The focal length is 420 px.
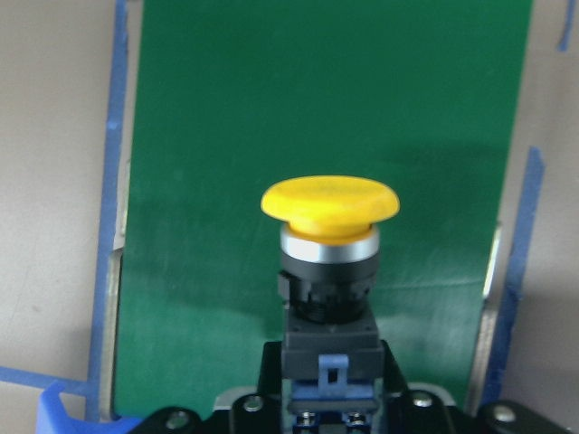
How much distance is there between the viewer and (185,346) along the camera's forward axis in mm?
185

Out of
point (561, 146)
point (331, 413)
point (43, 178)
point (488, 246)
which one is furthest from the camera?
point (43, 178)

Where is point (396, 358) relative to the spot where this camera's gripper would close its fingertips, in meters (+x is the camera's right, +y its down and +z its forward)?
(0.032, 0.002, 0.017)

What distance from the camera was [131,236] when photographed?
0.182 meters

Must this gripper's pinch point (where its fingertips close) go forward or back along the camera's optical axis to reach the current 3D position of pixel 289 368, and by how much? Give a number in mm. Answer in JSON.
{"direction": "back", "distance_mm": 28}

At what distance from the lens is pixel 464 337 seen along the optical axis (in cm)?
17.5

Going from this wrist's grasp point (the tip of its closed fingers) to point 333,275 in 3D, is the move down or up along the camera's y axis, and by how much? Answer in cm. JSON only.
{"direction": "up", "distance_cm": 4.0}

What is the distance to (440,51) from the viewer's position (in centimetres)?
16.8

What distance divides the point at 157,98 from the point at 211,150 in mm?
32

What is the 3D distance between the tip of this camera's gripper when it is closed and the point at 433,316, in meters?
0.052

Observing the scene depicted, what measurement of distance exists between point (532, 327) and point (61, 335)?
28.1 cm

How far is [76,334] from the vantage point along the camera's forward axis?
10.14 inches

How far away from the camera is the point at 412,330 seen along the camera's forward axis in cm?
17.6

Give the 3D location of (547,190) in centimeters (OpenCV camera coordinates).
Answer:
(14.0, -1.4, 23.0)

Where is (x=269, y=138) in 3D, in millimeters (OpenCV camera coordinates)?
(-10, -33, 176)

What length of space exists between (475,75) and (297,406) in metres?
0.141

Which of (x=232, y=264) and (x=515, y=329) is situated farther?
(x=515, y=329)

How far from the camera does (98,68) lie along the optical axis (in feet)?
0.784

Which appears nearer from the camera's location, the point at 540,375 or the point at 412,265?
the point at 412,265

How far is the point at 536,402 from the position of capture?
243 mm

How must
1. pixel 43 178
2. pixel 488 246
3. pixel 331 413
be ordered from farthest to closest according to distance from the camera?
1. pixel 43 178
2. pixel 488 246
3. pixel 331 413

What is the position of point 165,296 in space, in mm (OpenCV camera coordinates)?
(-56, 35, 184)

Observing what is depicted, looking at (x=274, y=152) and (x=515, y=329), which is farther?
(x=515, y=329)

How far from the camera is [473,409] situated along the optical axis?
0.788 ft

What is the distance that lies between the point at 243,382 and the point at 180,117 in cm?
11.8

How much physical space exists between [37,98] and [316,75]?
174mm

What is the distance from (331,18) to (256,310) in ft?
0.414
